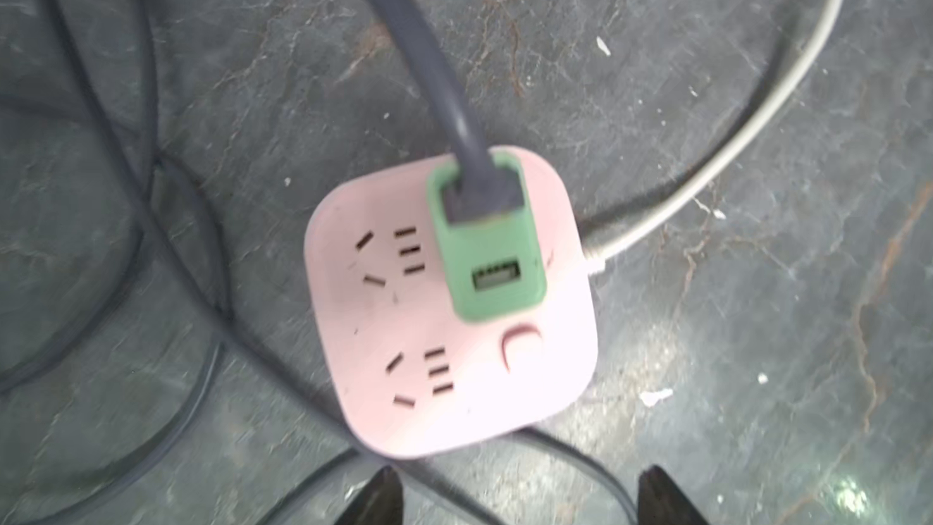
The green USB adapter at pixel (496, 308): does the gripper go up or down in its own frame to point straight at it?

Up

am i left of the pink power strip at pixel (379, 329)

No

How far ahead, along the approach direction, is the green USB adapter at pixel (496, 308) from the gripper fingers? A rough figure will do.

Around 1 in

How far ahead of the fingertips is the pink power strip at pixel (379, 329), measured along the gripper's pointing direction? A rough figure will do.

Around 2 in

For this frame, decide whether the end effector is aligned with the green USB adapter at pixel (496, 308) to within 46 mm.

Yes

